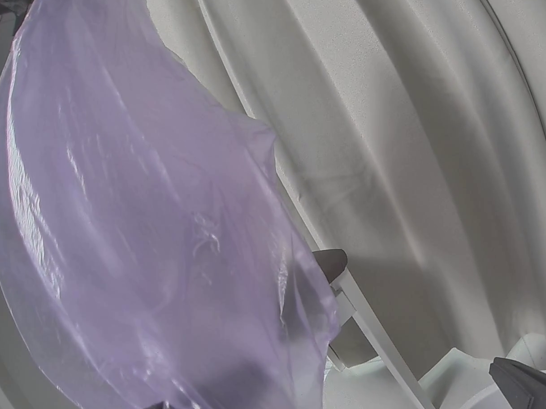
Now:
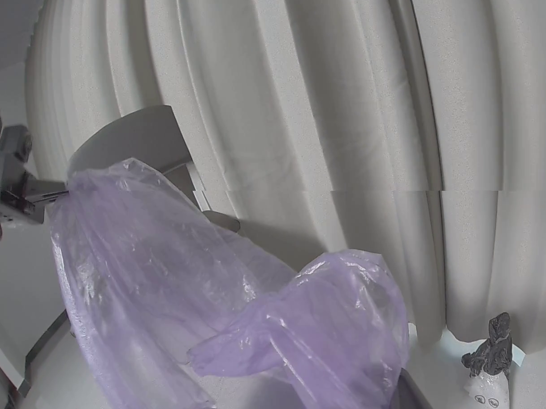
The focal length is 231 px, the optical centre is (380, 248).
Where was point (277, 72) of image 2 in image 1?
[345, 80]
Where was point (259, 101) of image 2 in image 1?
[327, 115]
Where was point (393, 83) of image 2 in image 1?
[502, 59]
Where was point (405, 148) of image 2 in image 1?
[529, 122]
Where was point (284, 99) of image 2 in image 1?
[358, 107]
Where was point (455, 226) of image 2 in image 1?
out of view
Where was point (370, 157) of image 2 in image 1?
[471, 151]
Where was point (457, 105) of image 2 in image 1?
out of view
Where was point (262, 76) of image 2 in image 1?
[325, 89]
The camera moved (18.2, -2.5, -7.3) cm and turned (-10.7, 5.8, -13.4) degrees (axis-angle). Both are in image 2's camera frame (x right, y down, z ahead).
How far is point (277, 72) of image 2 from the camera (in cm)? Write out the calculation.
Same point in image 1: (345, 80)
Lens distortion: too large to triangulate
Depth: about 35.5 cm
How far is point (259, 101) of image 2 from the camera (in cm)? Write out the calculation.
Same point in image 1: (327, 115)
Lens distortion: too large to triangulate
Depth: about 39.0 cm
